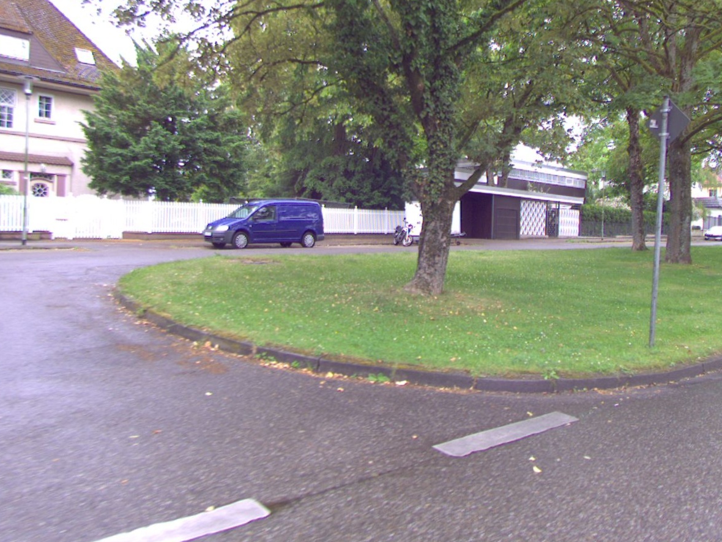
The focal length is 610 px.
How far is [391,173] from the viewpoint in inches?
1343

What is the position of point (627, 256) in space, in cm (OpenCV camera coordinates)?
(882, -45, 1989)

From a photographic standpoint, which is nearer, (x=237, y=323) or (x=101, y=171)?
(x=237, y=323)

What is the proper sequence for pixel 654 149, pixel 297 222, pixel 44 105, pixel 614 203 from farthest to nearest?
pixel 614 203
pixel 44 105
pixel 654 149
pixel 297 222

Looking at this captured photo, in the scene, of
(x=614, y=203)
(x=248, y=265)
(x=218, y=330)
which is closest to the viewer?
(x=218, y=330)

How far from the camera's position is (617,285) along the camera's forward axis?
44.8 feet

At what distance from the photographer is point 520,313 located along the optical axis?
930 centimetres

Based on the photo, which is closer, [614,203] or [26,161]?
[26,161]

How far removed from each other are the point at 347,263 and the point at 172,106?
13.6 meters

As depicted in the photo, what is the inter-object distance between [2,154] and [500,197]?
28.4 meters

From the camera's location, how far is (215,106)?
25.9 metres

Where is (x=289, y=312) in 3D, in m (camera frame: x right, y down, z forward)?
(-0.99, 0.55, 8.48)

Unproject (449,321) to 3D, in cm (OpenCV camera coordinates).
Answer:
(124, 68, 852)

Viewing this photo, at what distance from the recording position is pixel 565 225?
46.0 m

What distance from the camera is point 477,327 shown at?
808cm

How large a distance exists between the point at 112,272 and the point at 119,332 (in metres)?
5.69

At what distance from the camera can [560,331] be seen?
26.5 ft

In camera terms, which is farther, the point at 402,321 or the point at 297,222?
the point at 297,222

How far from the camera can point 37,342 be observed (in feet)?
22.0

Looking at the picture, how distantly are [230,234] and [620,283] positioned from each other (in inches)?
517

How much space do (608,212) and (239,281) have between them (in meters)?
45.3

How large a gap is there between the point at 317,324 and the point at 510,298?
4.35 metres

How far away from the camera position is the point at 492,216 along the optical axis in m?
39.9
